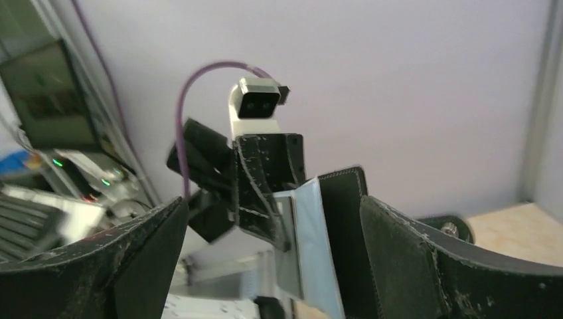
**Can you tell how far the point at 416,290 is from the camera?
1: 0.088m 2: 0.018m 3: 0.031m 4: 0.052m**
1

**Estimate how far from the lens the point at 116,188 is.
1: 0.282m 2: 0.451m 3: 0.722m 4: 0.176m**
3

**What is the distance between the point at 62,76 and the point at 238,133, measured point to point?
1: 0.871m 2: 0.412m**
2

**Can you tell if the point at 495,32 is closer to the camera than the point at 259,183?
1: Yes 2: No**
2

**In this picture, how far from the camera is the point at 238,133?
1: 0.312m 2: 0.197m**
1

